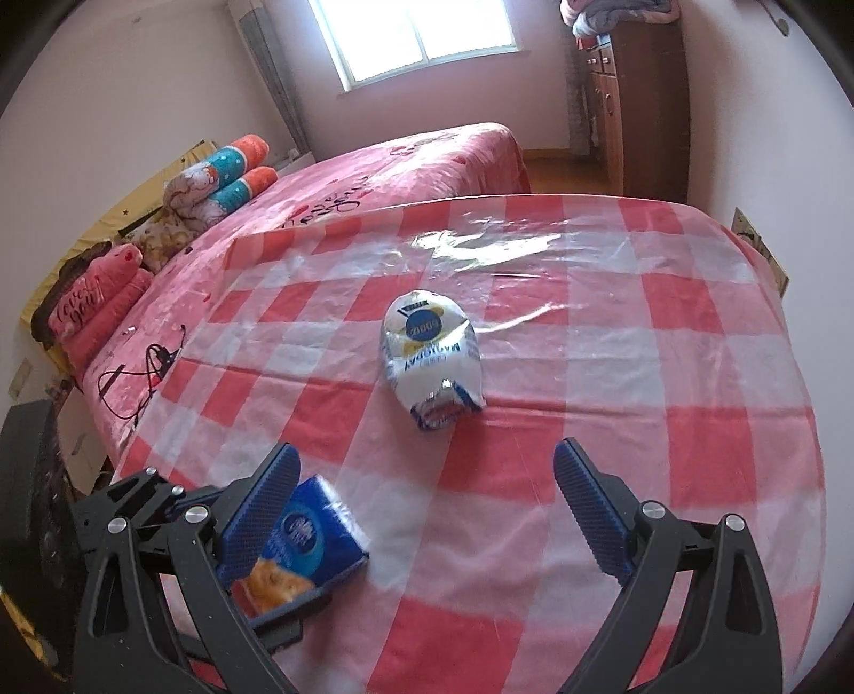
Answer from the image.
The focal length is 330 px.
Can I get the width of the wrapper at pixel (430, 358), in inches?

2.2

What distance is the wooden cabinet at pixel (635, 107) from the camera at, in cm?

78.5

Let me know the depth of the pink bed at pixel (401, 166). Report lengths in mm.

901

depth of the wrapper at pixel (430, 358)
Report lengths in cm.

17.5

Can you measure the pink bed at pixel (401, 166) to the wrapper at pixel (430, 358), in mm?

935

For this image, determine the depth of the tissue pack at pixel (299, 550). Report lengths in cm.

13.2

